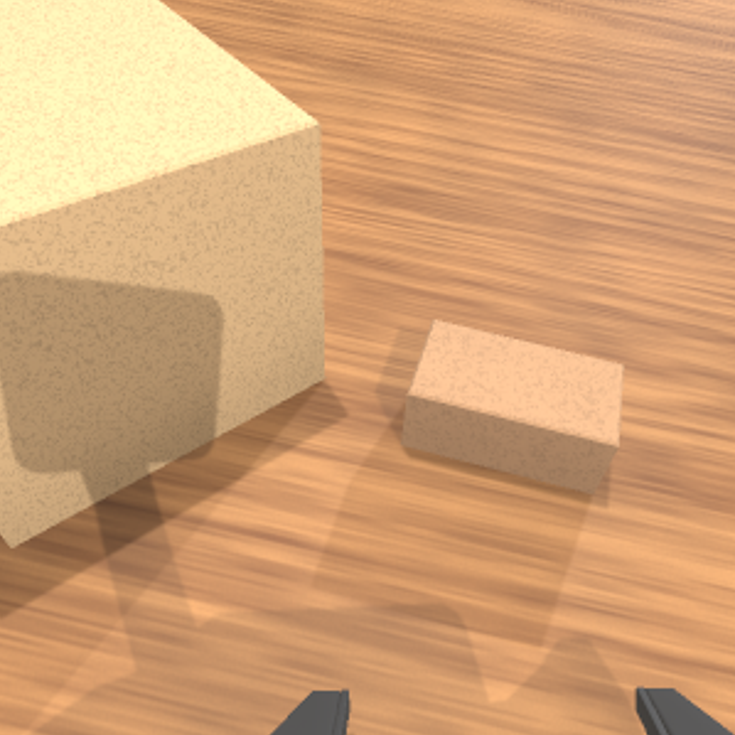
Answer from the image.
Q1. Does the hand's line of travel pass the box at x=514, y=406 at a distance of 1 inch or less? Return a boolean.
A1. false

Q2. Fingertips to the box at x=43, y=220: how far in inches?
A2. 5.3

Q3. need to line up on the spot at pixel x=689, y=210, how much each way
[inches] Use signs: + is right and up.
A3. (4.3, 4.7)

